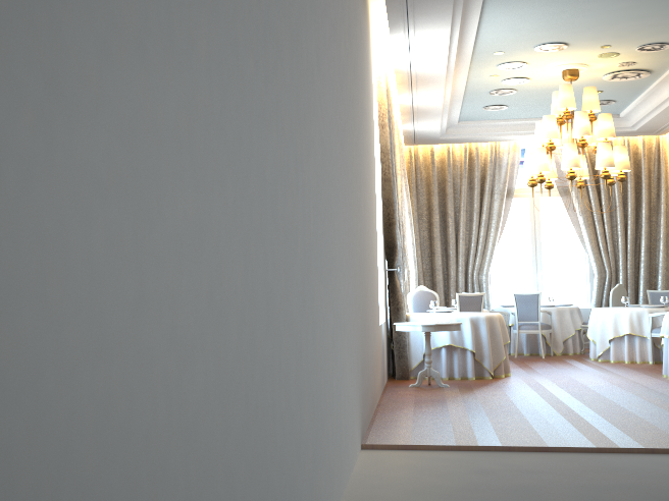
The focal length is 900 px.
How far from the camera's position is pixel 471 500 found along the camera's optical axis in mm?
5292

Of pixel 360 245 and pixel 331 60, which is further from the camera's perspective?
pixel 360 245

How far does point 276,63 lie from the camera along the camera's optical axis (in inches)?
129

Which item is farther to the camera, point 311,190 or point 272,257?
point 311,190

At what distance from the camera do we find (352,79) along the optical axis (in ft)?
23.4

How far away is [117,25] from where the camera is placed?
151 cm

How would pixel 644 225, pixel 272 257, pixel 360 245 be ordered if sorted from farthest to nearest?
pixel 644 225 > pixel 360 245 > pixel 272 257

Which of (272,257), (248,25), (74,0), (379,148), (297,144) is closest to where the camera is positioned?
(74,0)

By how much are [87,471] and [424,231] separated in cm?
1715

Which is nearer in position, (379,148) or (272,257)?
(272,257)

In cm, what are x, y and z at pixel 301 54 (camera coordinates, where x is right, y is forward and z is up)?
(-15, 398, 87)

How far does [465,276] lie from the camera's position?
18.1 metres

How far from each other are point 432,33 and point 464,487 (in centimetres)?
604

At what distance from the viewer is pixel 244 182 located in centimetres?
260

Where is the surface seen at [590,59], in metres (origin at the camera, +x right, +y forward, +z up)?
(3.56, 12.75, 2.67)

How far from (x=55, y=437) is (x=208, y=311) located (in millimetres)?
914

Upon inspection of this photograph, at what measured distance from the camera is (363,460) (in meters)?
6.51

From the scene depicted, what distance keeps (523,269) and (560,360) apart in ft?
32.7

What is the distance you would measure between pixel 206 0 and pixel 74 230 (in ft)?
3.44

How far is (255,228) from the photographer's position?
9.07 feet

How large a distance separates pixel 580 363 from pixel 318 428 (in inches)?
432

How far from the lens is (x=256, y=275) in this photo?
277 centimetres

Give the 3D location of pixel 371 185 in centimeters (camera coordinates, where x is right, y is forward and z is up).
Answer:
(39, 955, 68)
